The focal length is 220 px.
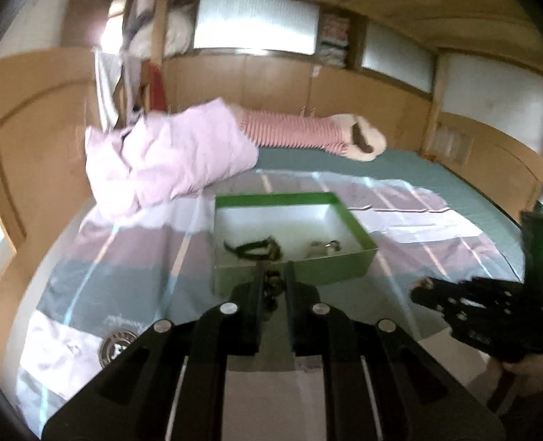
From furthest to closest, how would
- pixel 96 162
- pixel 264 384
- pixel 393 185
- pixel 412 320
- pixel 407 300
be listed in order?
pixel 393 185 > pixel 96 162 > pixel 407 300 > pixel 412 320 > pixel 264 384

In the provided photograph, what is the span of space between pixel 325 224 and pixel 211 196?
0.306 meters

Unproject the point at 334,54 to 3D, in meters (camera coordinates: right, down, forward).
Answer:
(0.439, -1.161, 1.133)

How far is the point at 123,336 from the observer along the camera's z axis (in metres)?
0.227

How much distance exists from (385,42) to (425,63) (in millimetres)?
427

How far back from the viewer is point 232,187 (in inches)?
24.37

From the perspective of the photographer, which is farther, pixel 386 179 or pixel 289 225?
pixel 386 179

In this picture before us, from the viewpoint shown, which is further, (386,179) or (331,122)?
(331,122)

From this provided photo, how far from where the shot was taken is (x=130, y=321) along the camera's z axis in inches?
9.86

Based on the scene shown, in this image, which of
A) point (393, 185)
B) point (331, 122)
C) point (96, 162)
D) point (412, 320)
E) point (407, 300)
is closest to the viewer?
point (412, 320)

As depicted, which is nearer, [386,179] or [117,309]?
[117,309]

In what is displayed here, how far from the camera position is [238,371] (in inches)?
8.87

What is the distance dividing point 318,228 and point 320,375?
327 mm

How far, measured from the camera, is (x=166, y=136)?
1.735 feet

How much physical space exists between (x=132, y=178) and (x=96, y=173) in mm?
111

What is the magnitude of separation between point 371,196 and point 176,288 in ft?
2.035

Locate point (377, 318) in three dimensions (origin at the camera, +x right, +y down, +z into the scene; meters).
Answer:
(0.175, 0.165, 0.301)

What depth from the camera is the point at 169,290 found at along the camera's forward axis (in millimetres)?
313

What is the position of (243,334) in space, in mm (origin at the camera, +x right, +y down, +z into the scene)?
(-9, 39, 67)

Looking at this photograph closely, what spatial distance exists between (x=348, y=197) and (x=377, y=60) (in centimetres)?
116.2

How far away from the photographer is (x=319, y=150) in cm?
101.6

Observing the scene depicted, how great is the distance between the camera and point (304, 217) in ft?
1.659

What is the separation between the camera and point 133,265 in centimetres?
34.0
